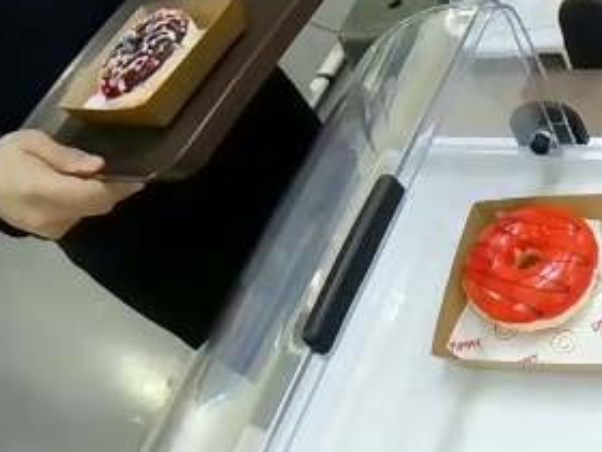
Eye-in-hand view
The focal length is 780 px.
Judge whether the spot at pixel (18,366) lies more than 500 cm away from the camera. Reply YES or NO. NO.
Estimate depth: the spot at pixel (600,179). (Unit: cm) It's 53.4 cm away.
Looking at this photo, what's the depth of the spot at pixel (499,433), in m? It's roughly 0.465 m from the lens.
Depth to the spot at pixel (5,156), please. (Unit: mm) 517 mm from the camera.
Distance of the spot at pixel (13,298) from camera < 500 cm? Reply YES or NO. YES.
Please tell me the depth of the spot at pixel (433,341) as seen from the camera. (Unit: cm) Somewhere near 53.1 cm.
